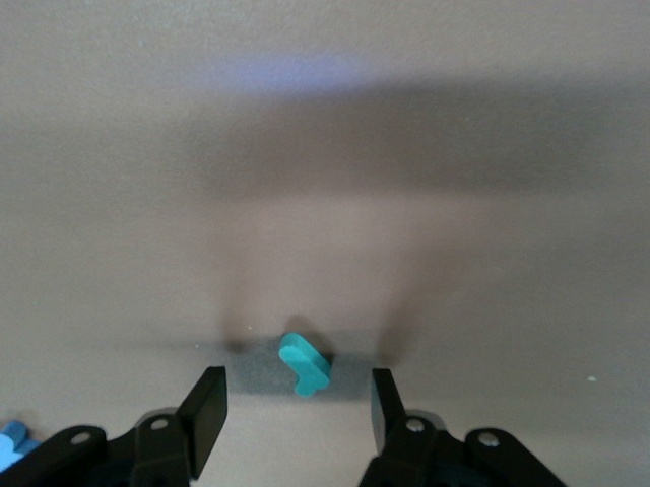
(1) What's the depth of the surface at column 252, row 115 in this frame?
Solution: 11.7 cm
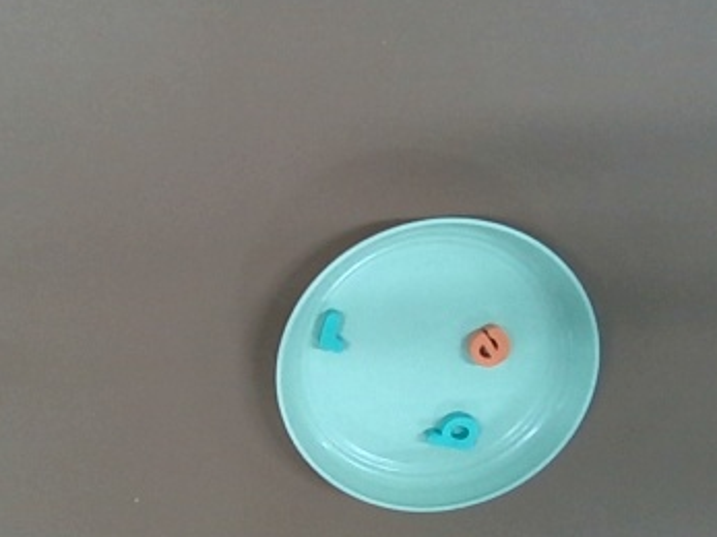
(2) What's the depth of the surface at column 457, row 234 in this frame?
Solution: 48.8 cm
